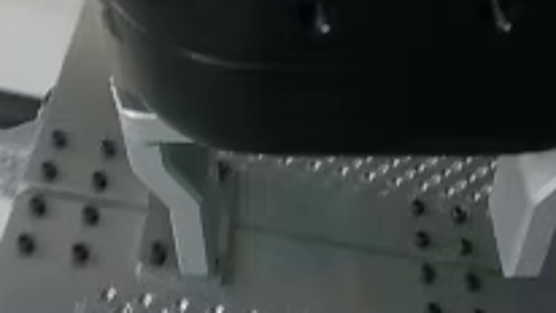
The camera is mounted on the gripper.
- Which has the lower depth value, the spot at pixel [41, 74] or the spot at pixel [495, 290]?
= spot at pixel [495, 290]
- Which has the lower depth value, the spot at pixel [6, 265] or the spot at pixel [117, 128]?
= spot at pixel [6, 265]
- Could you estimate how far the spot at pixel [406, 184] is from the camera in metres?
= 0.577
- Measure how far the spot at pixel [406, 184] and the spot at pixel [6, 265] are from each other. Answer in metres.
= 0.274
- What is the distance between the camera and the spot at pixel [263, 236] in metres?
= 0.508
- Could you work out the distance between the spot at pixel [495, 290] and the spot at pixel [17, 165] in metres?
= 0.320
